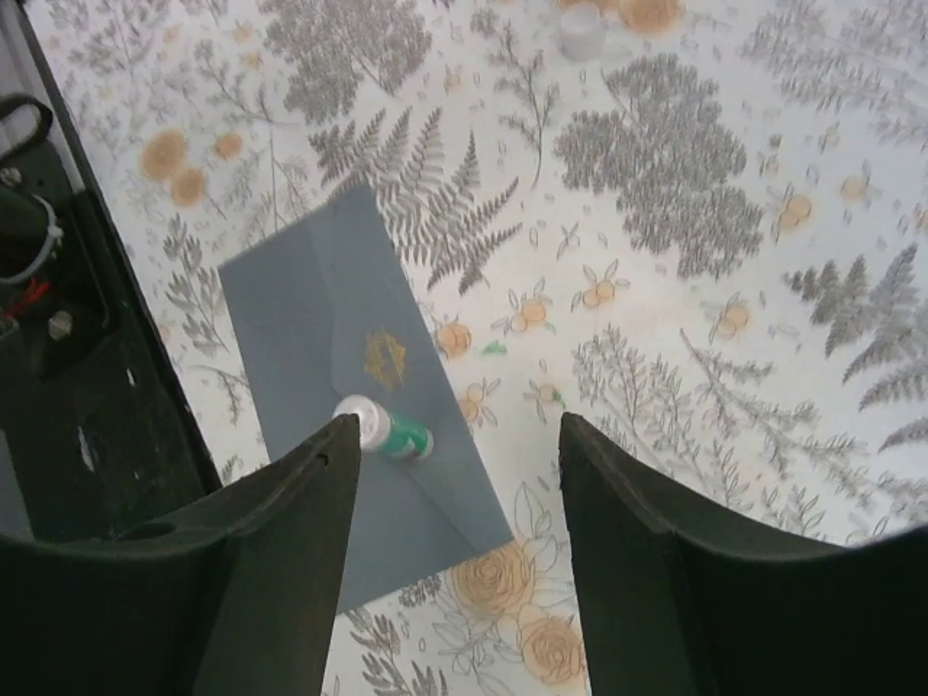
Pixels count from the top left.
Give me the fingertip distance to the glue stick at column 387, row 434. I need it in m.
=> 0.084
